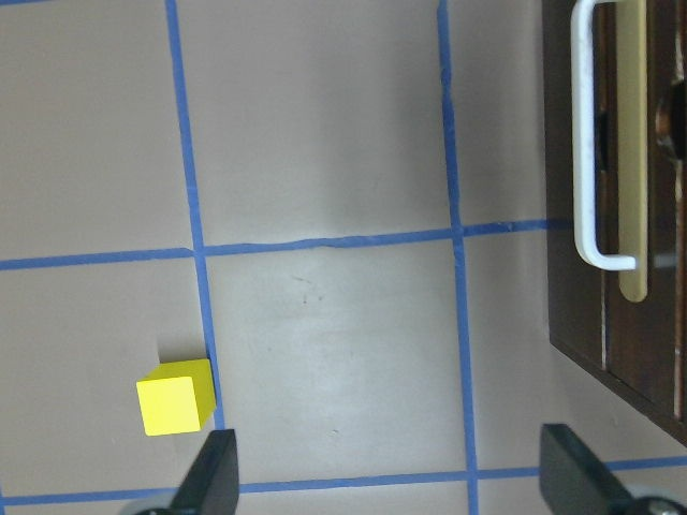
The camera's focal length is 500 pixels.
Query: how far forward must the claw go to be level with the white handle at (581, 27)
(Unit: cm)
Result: 15.0 cm
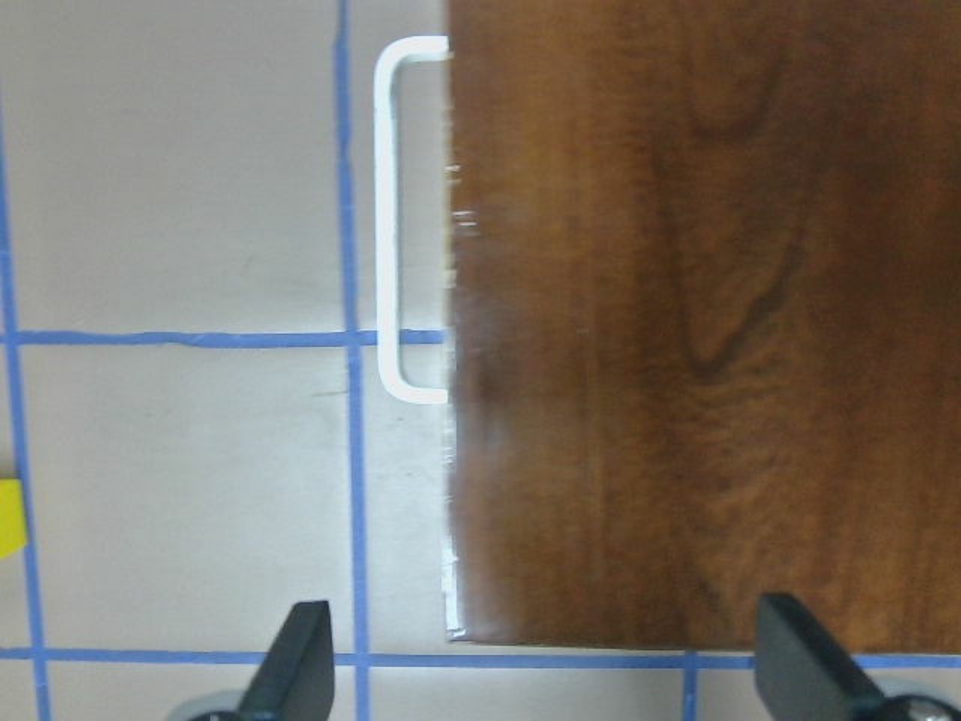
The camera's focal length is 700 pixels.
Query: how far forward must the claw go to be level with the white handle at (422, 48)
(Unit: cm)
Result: 33.0 cm
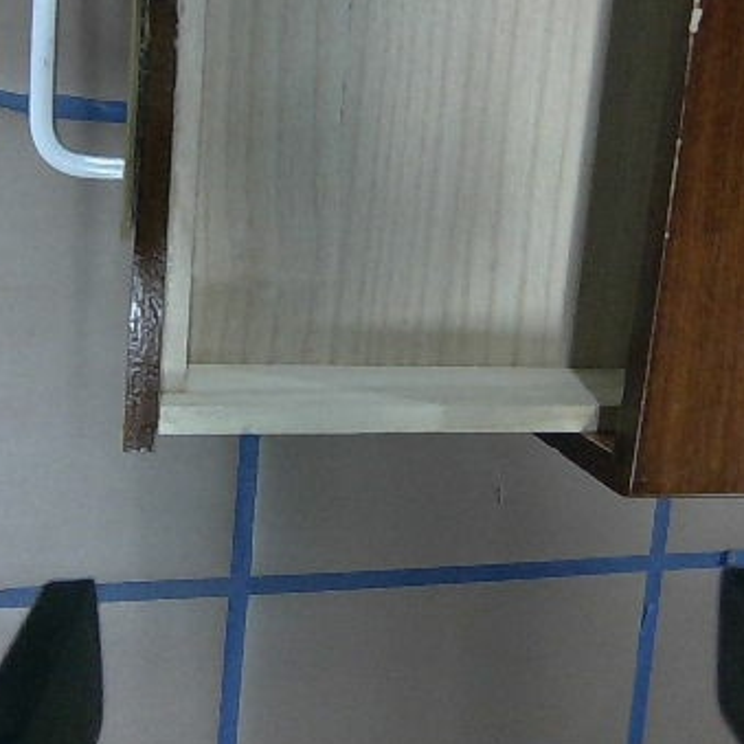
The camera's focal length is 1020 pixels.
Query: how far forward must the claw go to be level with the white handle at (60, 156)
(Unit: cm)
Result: 17.2 cm
